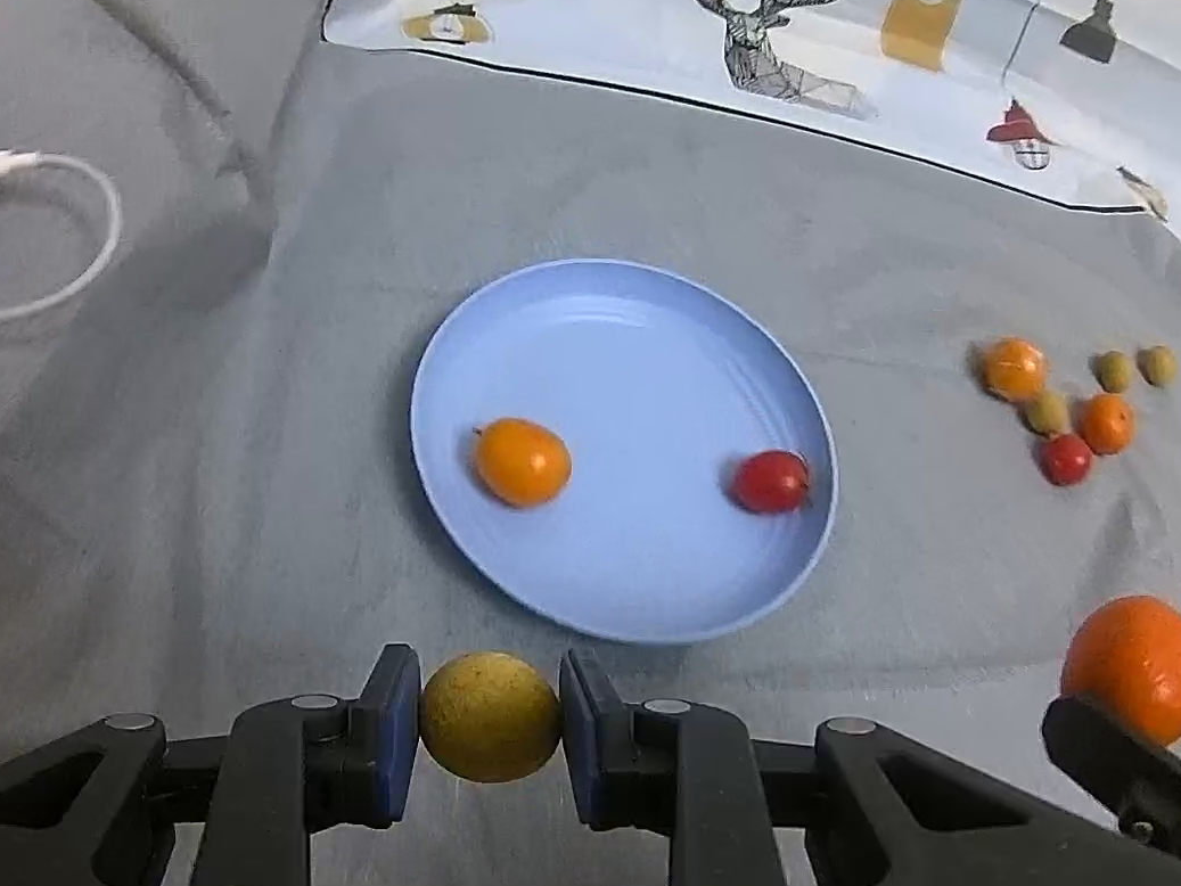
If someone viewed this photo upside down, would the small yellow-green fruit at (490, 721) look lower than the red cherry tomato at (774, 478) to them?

no

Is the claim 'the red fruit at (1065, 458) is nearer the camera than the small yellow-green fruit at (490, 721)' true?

no

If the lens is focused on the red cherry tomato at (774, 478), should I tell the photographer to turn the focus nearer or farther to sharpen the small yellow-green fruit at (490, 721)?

nearer

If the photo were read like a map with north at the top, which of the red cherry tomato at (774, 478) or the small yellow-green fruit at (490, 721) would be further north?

the red cherry tomato

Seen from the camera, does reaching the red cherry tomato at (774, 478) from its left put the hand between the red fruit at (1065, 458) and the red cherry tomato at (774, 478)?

no

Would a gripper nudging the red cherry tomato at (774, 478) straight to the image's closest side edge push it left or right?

right

